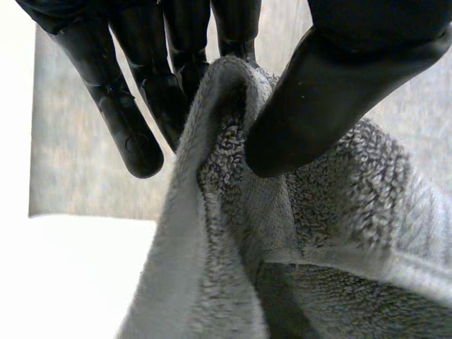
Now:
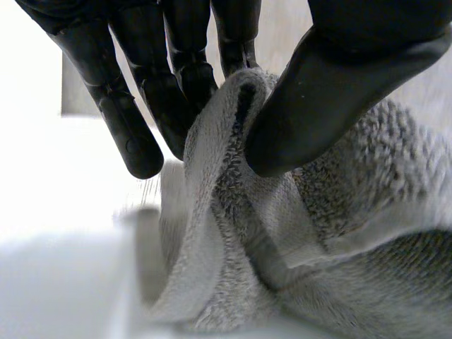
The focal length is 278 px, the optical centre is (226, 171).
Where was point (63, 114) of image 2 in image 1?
[30, 214]
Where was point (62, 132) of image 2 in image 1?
[26, 238]
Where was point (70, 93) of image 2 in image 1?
[37, 196]
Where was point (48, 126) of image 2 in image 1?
[14, 233]
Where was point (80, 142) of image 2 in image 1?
[42, 247]
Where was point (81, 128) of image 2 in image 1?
[45, 230]
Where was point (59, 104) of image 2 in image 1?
[27, 208]
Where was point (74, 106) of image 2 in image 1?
[41, 207]
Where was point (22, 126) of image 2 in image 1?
out of view
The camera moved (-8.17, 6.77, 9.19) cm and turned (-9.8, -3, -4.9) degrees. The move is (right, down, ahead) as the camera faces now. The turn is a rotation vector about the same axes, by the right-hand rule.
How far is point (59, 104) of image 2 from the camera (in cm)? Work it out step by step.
In image 1: (27, 208)
Lens distortion: small
With the camera's turn undone = (27, 208) rotated by (9.8, 3, 4.9) degrees = (48, 144)
Shift in y = 144 - 104 = 40 px
Pixels from centre = 144 - 171 = -27 px
Depth = (focal length × move down - pixels from centre × move ahead) / shift = (278 × 6.77 - (-27) × 9.19) / 40 = (1882.06 - (-248.13)) / 40 = 2130.19 / 40 = 53.3 cm
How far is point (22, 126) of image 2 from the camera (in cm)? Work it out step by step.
In image 1: out of view, so can't triangulate
Depth ≈ 42.4 cm
